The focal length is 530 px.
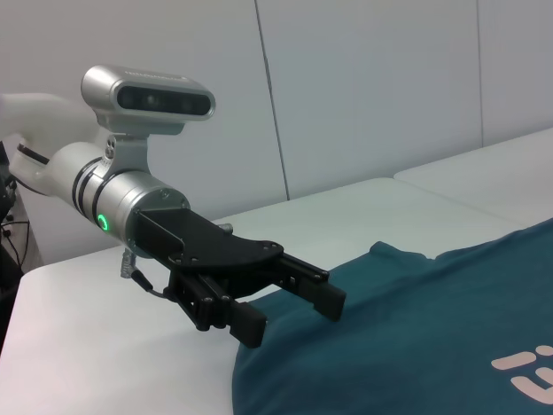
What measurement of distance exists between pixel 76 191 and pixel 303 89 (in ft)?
1.776

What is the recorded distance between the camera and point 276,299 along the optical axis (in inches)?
22.44

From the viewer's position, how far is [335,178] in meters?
0.946

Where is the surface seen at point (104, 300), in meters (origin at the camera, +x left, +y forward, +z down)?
(0.207, 0.654, 0.112)

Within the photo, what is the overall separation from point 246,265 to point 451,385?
180 mm

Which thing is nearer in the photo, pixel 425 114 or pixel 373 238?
pixel 373 238

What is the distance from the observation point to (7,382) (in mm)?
513

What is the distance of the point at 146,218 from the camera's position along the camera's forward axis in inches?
15.08

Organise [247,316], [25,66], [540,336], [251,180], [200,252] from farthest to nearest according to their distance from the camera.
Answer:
[251,180]
[25,66]
[540,336]
[200,252]
[247,316]

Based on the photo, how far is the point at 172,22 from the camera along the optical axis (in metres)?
0.801

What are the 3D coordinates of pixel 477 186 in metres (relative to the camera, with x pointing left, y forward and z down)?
(-0.298, 0.797, -0.031)

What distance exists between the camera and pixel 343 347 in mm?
461

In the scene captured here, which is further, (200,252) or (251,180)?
(251,180)

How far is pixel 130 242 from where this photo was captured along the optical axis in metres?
0.393

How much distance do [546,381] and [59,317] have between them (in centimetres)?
50.7

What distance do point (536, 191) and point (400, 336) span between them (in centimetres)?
39.4

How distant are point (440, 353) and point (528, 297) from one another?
0.117 metres

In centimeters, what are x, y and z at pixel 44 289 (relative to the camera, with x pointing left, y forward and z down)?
(30.4, 71.5, 10.8)

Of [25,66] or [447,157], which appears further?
[447,157]

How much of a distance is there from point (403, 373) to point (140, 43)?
0.608m

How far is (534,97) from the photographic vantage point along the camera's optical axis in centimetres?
101.3

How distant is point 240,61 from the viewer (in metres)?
0.846

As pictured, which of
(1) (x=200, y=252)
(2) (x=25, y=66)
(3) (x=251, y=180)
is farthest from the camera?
(3) (x=251, y=180)
